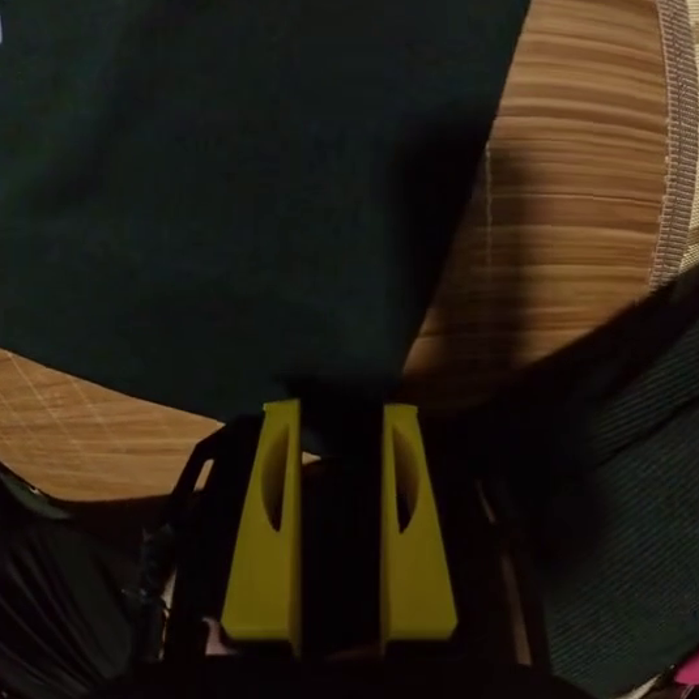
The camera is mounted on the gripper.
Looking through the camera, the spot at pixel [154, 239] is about 16.5 cm away.
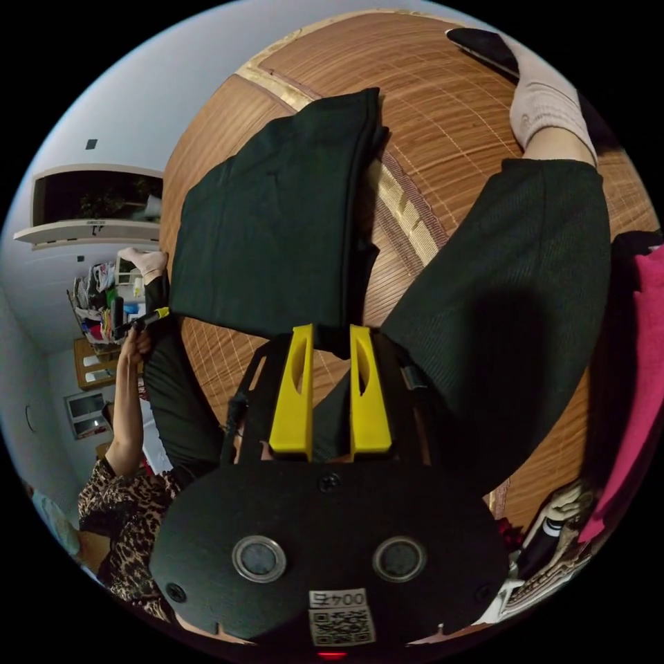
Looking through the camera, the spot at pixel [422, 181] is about 17.9 cm away.
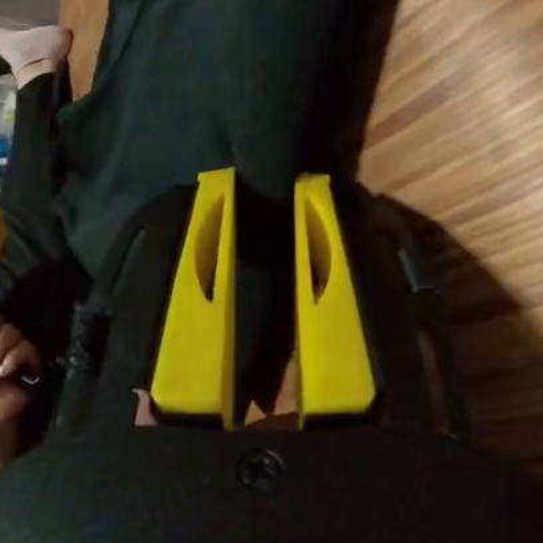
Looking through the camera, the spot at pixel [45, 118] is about 54.4 cm away.
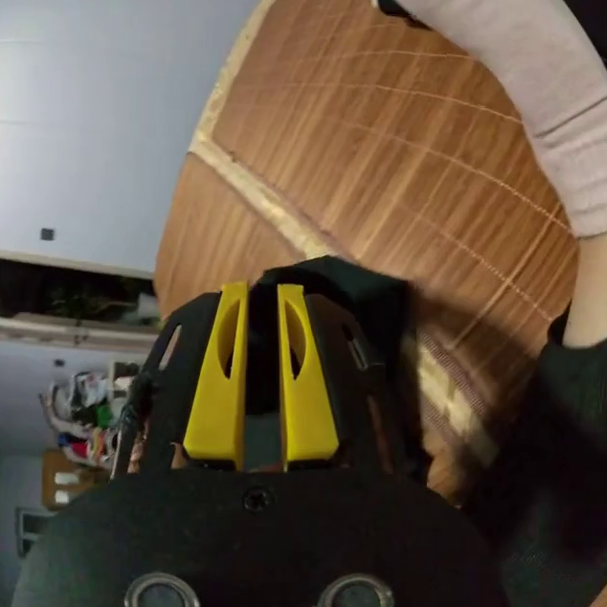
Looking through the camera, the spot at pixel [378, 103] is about 34.4 cm away.
